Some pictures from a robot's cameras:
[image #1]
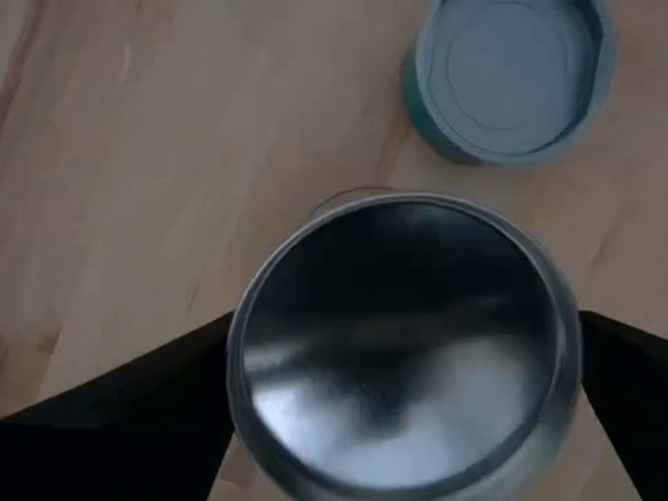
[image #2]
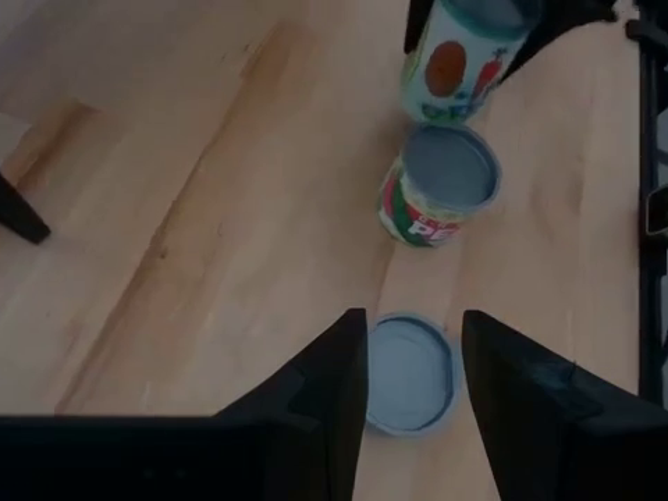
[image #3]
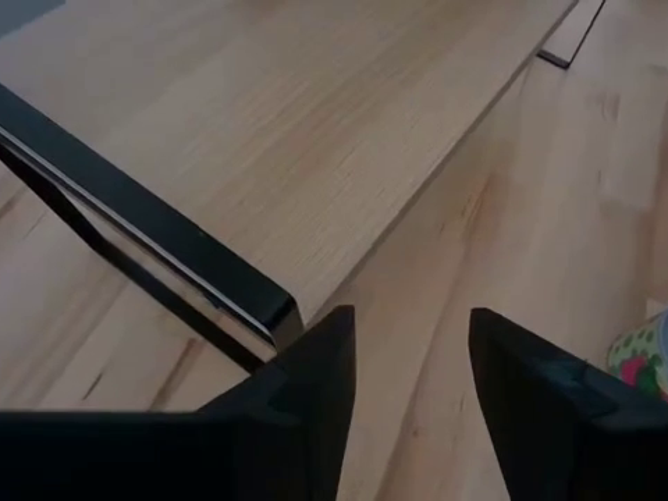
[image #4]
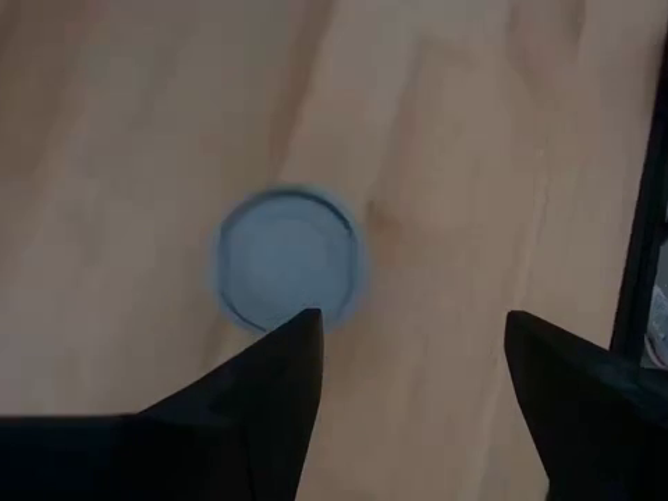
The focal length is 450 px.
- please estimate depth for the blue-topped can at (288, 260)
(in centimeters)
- ~19.2 centimeters
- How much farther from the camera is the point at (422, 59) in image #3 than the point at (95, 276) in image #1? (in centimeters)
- 3.3 centimeters
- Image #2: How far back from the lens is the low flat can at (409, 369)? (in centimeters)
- ~24.3 centimeters
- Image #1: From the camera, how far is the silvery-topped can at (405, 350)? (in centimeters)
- ~9.3 centimeters
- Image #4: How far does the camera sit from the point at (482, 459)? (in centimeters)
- ~21.7 centimeters
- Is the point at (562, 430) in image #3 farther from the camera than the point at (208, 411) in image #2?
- no
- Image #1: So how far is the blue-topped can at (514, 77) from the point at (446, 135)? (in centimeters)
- ~3.0 centimeters
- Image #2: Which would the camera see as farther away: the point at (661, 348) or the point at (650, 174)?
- the point at (650, 174)
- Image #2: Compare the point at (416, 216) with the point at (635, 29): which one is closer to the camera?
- the point at (416, 216)
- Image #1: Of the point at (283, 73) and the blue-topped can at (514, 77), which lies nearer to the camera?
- the blue-topped can at (514, 77)
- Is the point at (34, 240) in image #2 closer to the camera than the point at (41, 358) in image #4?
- no
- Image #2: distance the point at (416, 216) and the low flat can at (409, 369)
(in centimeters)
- ~9.1 centimeters
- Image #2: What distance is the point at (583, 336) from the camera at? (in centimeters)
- ~30.0 centimeters
